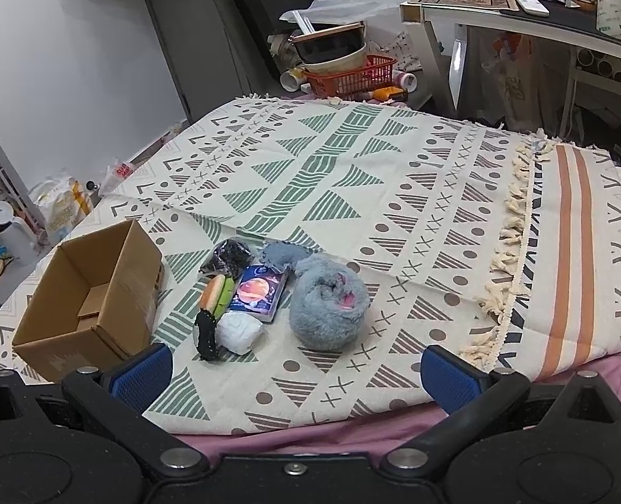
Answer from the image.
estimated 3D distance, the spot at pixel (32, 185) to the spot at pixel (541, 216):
65.9 inches
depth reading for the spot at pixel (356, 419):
12.9 inches
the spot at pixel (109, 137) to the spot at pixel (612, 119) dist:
75.5 inches
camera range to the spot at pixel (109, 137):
60.0 inches
